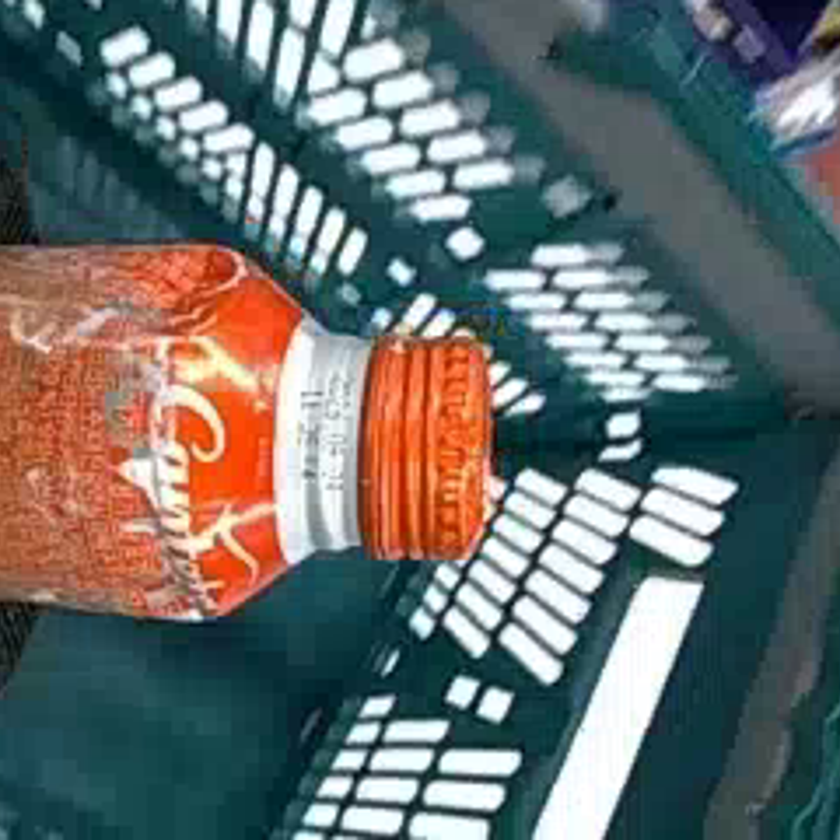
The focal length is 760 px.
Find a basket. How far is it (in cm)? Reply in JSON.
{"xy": [488, 166], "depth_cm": 25.6}
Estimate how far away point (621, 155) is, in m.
0.22
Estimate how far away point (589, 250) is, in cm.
26.5
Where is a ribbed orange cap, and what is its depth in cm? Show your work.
Pixel: (425, 421)
Edge pixels: (427, 341), (427, 558)
Span in pixels = 558 − 341 = 217 px
Real span ≈ 3.9 cm
Depth = focal length × real span ÷ span in pixels = 760 × 3.9 ÷ 217 = 13.7 cm
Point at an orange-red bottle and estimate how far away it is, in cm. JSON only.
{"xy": [71, 428], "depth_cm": 12.9}
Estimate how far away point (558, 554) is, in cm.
33.4
